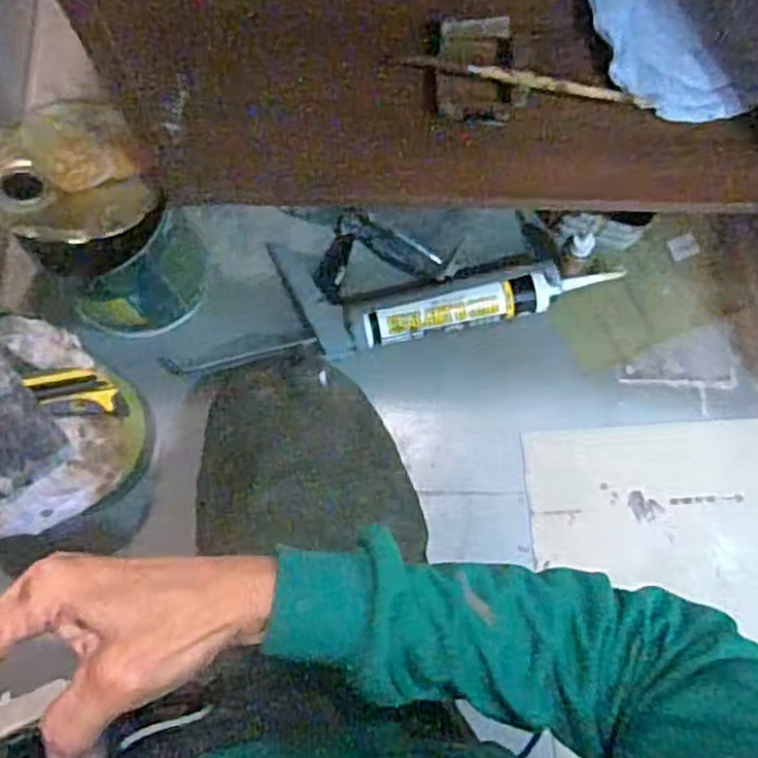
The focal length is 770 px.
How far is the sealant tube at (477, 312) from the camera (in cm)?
82.4
